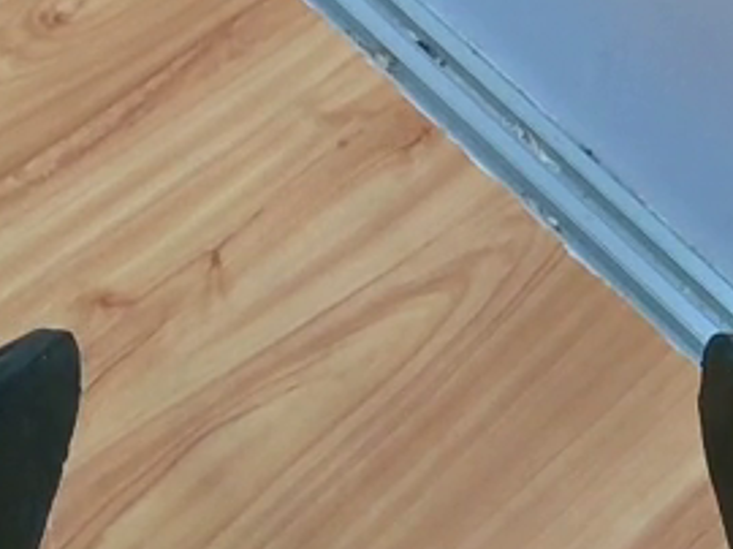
Question: From the camera's point of view, is the surface at (373, 433) or the surface at (500, 118) farther away?
Options: the surface at (500, 118) | the surface at (373, 433)
Answer: the surface at (500, 118)

Question: The surface at (731, 466) is how far from the camera?
Options: 191 mm | 97 mm | 136 mm | 69 mm
Answer: 136 mm

Question: In the actual world, the surface at (291, 104) is how far from the surface at (207, 362)?
Options: 62 mm | 191 mm | 109 mm | 335 mm
Answer: 109 mm

Question: Estimate the true distance between the surface at (175, 23) and the surface at (500, 118).
Options: 140 mm | 76 mm
Answer: 140 mm

Question: How much distance separates the camera from the surface at (576, 197)?
Options: 426 mm | 905 mm | 200 mm | 1923 mm
Answer: 426 mm

